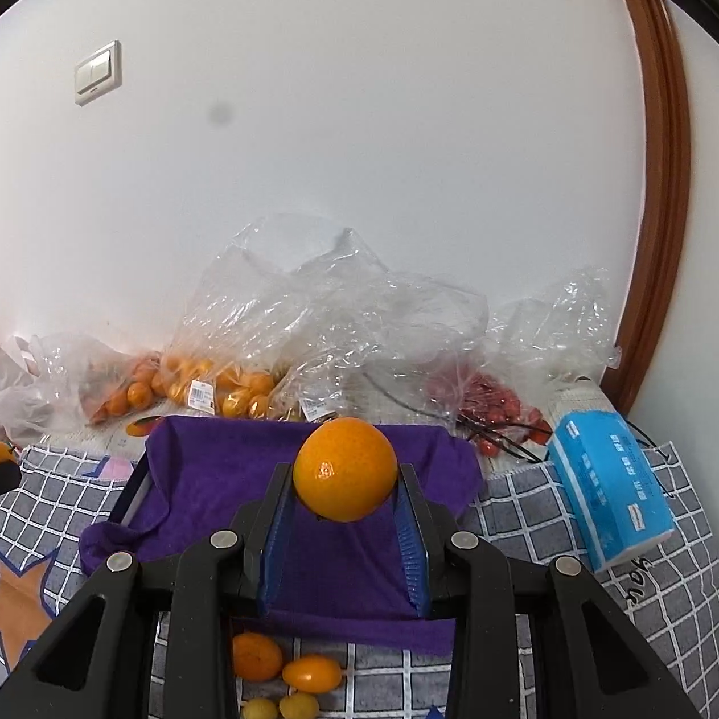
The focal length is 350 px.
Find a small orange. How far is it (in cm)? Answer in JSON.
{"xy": [345, 468], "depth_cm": 10.0}
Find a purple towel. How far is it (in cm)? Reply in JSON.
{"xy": [342, 584], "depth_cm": 25.8}
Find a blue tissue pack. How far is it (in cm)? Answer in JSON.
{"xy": [623, 514], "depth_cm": 21.1}
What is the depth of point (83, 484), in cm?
34.2
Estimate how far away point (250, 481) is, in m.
0.350
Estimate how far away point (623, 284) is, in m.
0.401
